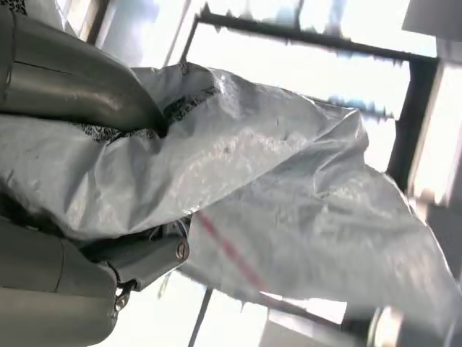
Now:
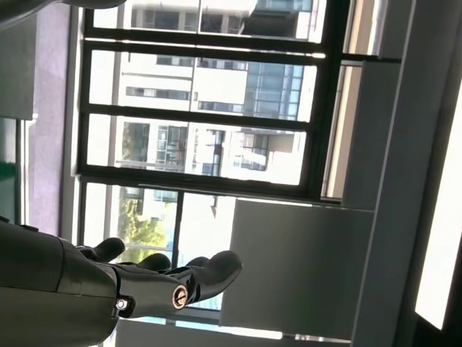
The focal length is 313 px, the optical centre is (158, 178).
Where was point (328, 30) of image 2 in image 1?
[398, 152]
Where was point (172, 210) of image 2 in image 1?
[200, 293]
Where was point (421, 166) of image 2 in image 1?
out of view
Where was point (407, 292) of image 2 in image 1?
out of view
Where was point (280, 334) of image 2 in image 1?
out of view
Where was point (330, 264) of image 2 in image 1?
out of view
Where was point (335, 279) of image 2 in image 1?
out of view
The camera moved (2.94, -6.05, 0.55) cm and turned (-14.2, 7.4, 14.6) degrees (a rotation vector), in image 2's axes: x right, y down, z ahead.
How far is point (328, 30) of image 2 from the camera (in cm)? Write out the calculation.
Same point in image 1: (398, 152)
Lens distortion: small
Without the rotation = (398, 152) rotated by (14.2, -7.4, -14.6) degrees = (331, 21)
Parallax in y = 21 - 30 = -9 px, too small to triangulate
Estimated depth ~ 229.5 cm
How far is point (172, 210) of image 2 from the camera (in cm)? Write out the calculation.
Same point in image 1: (200, 293)
Lens distortion: small
Without the rotation = (200, 293) rotated by (14.2, -7.4, -14.6) degrees = (175, 202)
Parallax in y = 202 - 210 = -8 px, too small to triangulate
Estimated depth ~ 258.0 cm
